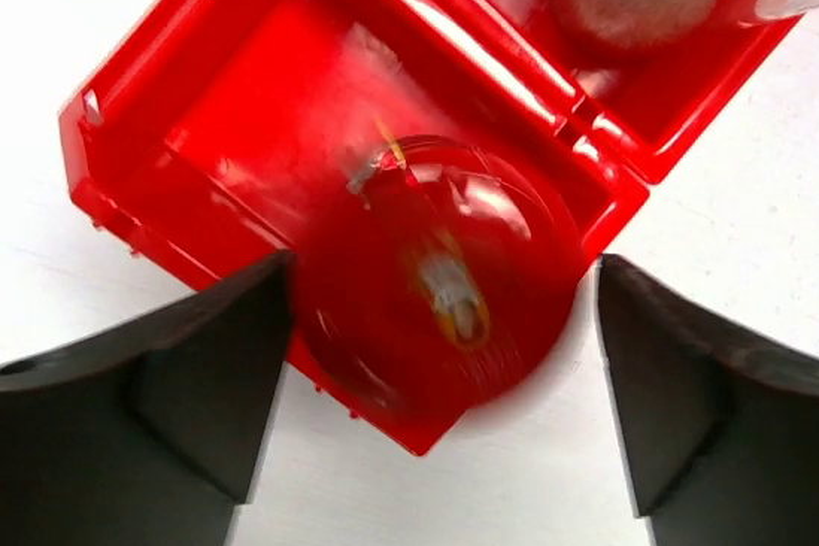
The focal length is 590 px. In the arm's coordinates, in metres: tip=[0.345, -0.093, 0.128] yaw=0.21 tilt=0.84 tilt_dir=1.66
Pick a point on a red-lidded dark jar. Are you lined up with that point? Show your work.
Red-lidded dark jar: pixel (439, 290)
Going straight down, the gripper lands at: (445, 265)
Offset right in the image ≈ -0.002 m
Offset up in the image ≈ -0.004 m
Image right, in the arm's axes = (cos(yaw), sin(yaw)) = (cos(0.21), sin(0.21)) = (0.978, 0.208)
Image up, in the arm's axes = (-sin(yaw), cos(yaw)) = (-0.208, 0.978)
Move = offset right × image right + offset up × image up = -0.002 × (0.978, 0.208) + (-0.004) × (-0.208, 0.978) = (-0.001, -0.004) m
New position = tip + move = (0.345, -0.093) + (-0.001, -0.004) = (0.344, -0.097) m
Distance to move = √((-0.001)² + (-0.004)²) = 0.004 m
Lined up (within 0.02 m)? 0.004 < 0.02, so yes
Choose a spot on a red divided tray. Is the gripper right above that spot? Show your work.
Red divided tray: pixel (224, 91)
Going straight down, the gripper lands at: (445, 265)
Offset right in the image ≈ -0.083 m
Offset up in the image ≈ 0.057 m
Image right, in the arm's axes = (cos(yaw), sin(yaw)) = (cos(0.21), sin(0.21)) = (0.978, 0.208)
Image up, in the arm's axes = (-sin(yaw), cos(yaw)) = (-0.208, 0.978)
Move = offset right × image right + offset up × image up = -0.083 × (0.978, 0.208) + 0.057 × (-0.208, 0.978) = (-0.093, 0.038) m
New position = tip + move = (0.345, -0.093) + (-0.093, 0.038) = (0.252, -0.055) m
Distance to move = √((-0.093)² + 0.038²) = 0.100 m
Lined up (within 0.02 m)? 0.100 ≥ 0.02, so no
